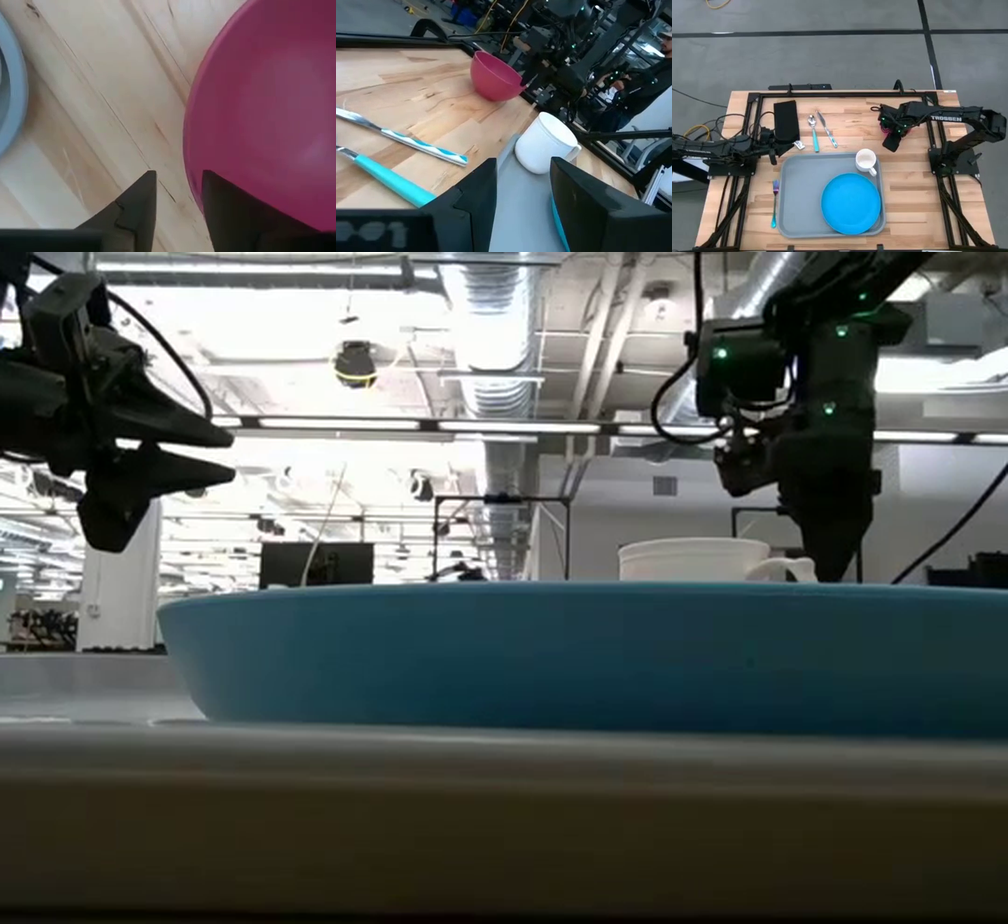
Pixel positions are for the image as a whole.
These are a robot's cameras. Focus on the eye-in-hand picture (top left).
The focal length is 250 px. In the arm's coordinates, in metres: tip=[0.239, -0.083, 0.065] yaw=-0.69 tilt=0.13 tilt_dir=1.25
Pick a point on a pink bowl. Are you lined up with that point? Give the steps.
Pink bowl: at (291, 113)
Spot straight below the gripper: (173, 135)
Error right in the picture ≈ 0.078 m
Error up in the picture ≈ 0.020 m
Picture right, in the arm's axes = (cos(yaw), sin(yaw)) = (cos(-0.69), sin(-0.69)) = (0.771, -0.637)
Picture up, in the arm's axes = (-sin(yaw), cos(yaw)) = (0.637, 0.771)
Move = error right × picture right + error up × picture up = 0.078 × (0.771, -0.637) + 0.020 × (0.637, 0.771) = (0.073, -0.034) m
Goal = tip + move = (0.239, -0.083) + (0.073, -0.034) = (0.312, -0.117) m
Length of the move = √(0.073² + (-0.034)²) = 0.081 m
Lined up (within 0.02 m)? 0.081 ≥ 0.02, so no
